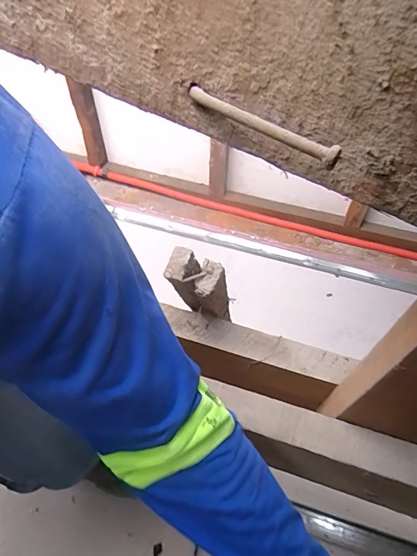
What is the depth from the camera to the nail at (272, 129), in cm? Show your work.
Edge pixels: (188, 92), (339, 157)
Actual size parallel to the image plane ≈ 6.9 cm
Apparent size = sqrt((339 - 188)^2 + (157 - 92)^2) = 164 px
Focal length ≈ 380 px
Distance from the camera = focal length * actual size / apparent size = 380 * 6.9 / 164 = 16.0 cm
